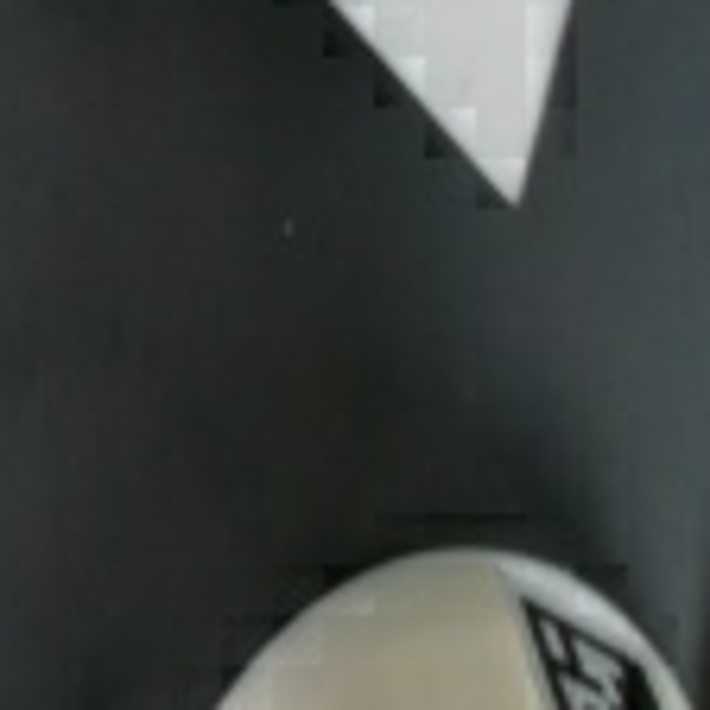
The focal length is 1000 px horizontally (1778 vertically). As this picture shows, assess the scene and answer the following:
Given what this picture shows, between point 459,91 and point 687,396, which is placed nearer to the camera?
point 459,91

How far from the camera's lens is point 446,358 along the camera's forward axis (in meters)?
0.14

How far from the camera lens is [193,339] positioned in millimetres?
133

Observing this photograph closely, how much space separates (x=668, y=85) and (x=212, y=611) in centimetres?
7.4

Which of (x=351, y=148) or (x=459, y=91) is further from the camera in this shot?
(x=351, y=148)

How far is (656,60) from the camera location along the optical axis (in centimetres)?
13.5

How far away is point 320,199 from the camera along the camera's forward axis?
13.2cm

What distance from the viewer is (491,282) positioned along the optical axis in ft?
0.45

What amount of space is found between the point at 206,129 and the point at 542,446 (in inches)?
2.14

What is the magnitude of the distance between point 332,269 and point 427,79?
4.3 centimetres

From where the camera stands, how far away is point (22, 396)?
132 mm

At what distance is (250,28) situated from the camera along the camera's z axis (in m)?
0.13

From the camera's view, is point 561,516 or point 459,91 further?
point 561,516

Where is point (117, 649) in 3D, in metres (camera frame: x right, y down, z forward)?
(-0.034, 0.024, 0.142)

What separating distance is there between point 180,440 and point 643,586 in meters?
0.07

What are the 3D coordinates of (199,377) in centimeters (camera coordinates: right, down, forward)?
(-2.1, 0.2, 13.5)

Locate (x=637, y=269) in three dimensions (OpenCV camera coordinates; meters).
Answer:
(0.039, -0.007, 0.141)

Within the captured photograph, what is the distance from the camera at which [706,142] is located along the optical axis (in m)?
0.14

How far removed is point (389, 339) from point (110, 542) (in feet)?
0.14

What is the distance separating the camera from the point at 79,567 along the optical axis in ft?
0.45
